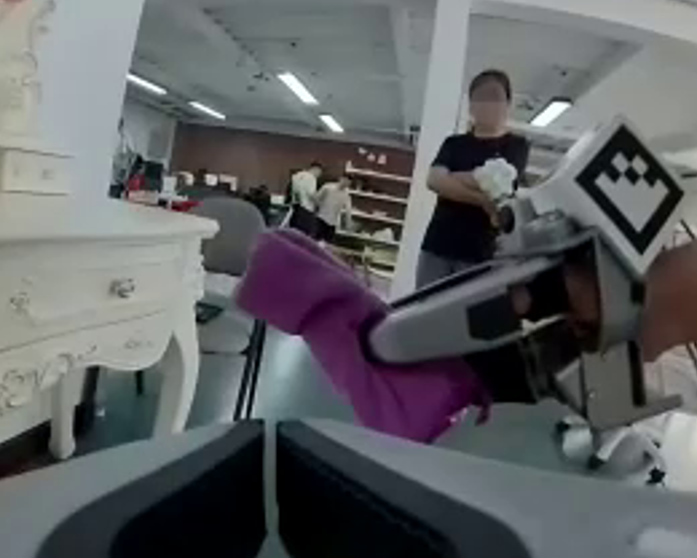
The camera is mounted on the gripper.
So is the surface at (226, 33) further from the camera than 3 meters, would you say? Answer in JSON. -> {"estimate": true}
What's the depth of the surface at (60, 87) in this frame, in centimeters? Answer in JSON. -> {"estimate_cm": 68.5}
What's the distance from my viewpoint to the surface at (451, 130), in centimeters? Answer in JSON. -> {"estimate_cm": 239.9}
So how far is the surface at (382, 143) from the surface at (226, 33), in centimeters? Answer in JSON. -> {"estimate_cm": 240.8}
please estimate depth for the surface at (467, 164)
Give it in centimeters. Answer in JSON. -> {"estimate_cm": 161.6}
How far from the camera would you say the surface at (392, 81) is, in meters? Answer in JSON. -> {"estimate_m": 4.355}
